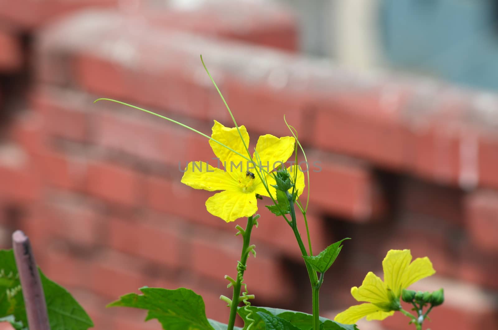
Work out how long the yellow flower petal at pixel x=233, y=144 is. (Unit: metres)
0.040
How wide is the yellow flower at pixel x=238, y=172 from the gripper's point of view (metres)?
0.073
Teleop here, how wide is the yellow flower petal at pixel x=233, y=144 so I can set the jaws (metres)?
0.025
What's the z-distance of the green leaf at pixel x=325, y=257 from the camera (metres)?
0.671
